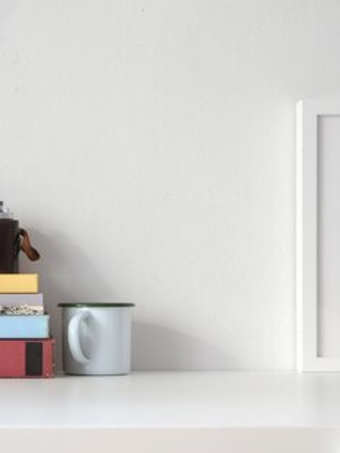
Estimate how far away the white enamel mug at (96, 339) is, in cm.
148.9
